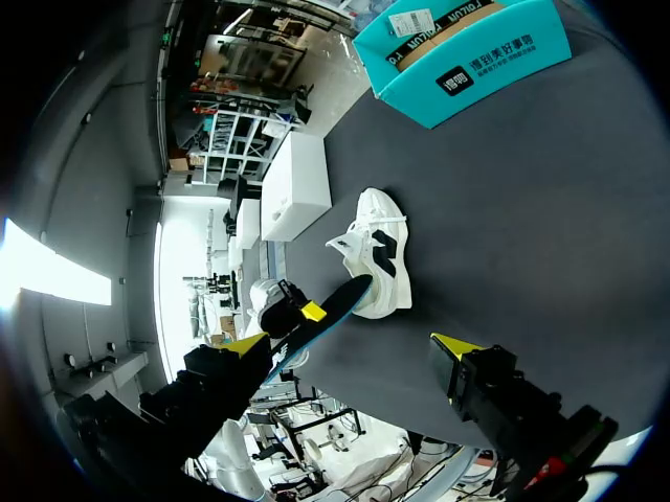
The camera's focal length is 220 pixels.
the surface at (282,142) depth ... 135.9 in
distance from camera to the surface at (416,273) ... 17.3 in
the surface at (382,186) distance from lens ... 20.3 in
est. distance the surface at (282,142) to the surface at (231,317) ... 141.1 in
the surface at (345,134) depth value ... 25.4 in
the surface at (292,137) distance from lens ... 26.7 in
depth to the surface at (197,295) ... 56.0 in
